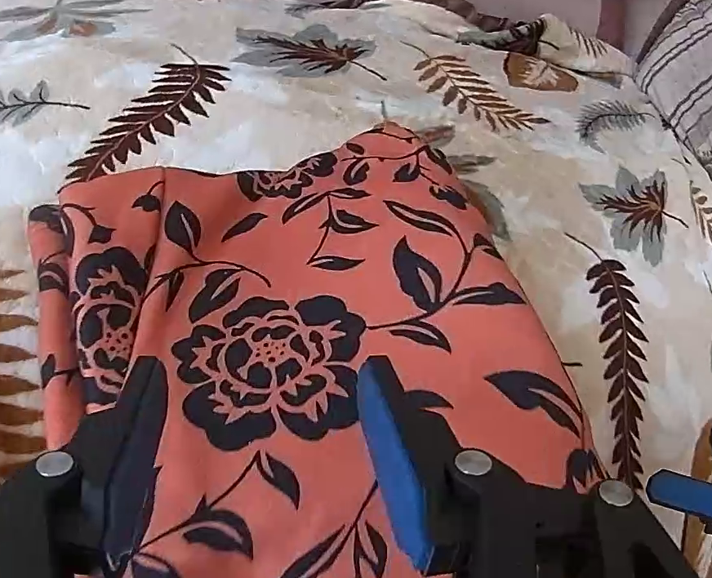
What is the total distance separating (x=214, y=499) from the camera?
16.0 cm

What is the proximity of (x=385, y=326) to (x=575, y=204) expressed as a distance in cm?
30.9

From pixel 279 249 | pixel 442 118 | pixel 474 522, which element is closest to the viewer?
pixel 474 522

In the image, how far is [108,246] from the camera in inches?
7.61

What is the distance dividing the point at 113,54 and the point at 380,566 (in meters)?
0.422

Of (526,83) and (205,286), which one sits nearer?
(205,286)

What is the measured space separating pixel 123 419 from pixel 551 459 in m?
0.159

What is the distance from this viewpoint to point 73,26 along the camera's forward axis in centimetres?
39.0

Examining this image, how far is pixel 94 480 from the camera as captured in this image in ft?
0.224

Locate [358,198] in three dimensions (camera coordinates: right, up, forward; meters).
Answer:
(0.001, 0.046, 0.253)

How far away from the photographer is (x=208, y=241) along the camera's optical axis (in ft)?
0.722

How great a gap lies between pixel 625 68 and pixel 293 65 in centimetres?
61.3

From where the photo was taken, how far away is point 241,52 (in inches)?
16.96

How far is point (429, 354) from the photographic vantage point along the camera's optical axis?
0.203m

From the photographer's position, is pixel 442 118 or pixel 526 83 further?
pixel 526 83

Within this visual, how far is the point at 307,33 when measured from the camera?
495 millimetres

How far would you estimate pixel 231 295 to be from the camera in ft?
0.671

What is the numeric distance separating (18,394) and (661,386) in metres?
0.401

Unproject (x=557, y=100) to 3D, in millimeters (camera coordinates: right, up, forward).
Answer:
(267, 229, 575)

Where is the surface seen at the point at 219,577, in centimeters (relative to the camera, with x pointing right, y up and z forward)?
(-4.1, -10.0, 14.6)

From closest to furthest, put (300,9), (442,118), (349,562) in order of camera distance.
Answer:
(349,562) < (442,118) < (300,9)

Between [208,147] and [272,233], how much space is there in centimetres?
14.3
